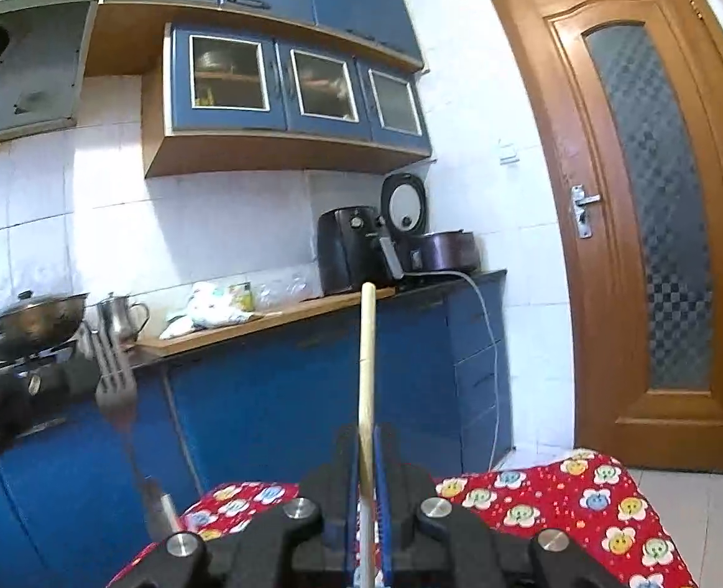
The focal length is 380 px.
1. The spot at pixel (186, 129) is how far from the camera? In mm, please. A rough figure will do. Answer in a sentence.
The depth is 869 mm.
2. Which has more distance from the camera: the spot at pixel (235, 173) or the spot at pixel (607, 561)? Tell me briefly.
The spot at pixel (235, 173).
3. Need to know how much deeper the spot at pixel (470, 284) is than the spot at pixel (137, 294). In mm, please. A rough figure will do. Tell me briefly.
Around 236 mm, I think.
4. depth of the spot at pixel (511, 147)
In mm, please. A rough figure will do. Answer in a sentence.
The spot at pixel (511, 147) sits about 1312 mm away.
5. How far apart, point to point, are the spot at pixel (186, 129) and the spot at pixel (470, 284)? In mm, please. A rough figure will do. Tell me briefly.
Roughly 999 mm in a straight line.
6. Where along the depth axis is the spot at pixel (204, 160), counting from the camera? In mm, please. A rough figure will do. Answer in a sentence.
It's 1093 mm away.
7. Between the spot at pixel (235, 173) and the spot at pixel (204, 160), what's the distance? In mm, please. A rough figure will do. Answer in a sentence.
I'd say 189 mm.
